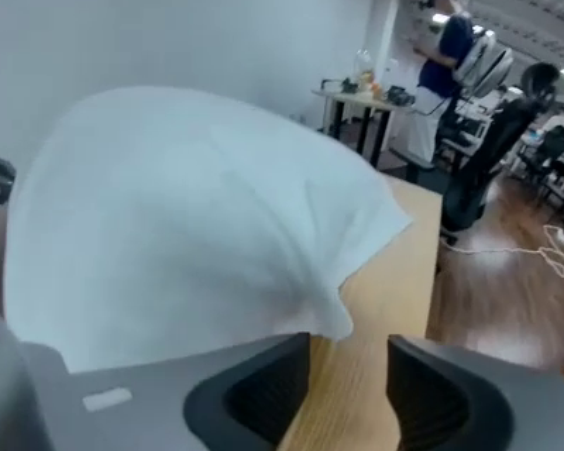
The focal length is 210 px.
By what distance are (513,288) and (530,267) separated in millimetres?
462

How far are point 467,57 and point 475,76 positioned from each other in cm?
14.7

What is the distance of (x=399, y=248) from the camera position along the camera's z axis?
271mm

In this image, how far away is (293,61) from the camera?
192.8 centimetres

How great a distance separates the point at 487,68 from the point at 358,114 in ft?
10.02

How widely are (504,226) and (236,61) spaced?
9.541 ft

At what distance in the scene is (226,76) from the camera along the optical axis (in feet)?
4.88

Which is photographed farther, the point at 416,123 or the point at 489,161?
the point at 416,123

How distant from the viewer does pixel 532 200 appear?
5.767 feet

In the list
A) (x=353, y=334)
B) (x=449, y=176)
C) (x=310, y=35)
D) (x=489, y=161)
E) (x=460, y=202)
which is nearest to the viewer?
(x=353, y=334)

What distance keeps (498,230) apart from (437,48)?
1.73 metres

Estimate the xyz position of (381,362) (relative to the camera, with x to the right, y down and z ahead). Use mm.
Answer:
(92, 140, 172)

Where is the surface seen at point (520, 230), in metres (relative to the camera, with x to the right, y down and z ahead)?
(2.461, 0.032, 1.317)

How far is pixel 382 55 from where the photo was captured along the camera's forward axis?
296.1cm

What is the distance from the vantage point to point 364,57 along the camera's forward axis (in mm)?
1596

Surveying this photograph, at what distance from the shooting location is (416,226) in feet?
0.98

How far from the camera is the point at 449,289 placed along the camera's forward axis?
3.287 ft

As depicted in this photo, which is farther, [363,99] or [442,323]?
[363,99]

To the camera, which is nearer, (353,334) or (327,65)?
(353,334)

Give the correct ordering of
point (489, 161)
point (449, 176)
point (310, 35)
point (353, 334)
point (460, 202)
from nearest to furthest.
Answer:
point (353, 334) < point (489, 161) < point (460, 202) < point (449, 176) < point (310, 35)

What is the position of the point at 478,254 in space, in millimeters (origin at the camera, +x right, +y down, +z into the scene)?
(1489, 224, 1164)

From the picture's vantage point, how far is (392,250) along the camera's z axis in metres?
0.27

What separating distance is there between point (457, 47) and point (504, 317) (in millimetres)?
1818
